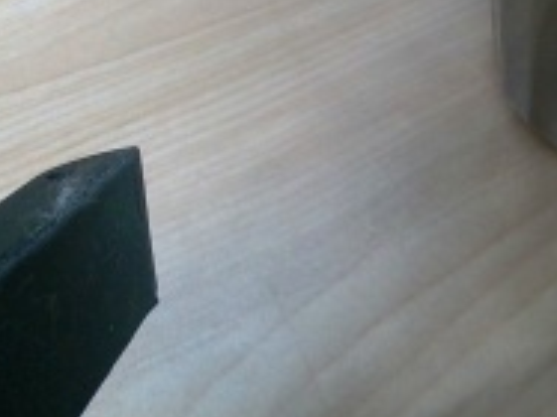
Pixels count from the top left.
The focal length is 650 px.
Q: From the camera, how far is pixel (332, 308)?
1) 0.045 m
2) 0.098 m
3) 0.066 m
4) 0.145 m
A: 4
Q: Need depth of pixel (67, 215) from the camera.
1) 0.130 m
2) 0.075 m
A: 2
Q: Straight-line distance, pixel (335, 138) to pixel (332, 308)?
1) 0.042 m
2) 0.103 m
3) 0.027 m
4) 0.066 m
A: 1
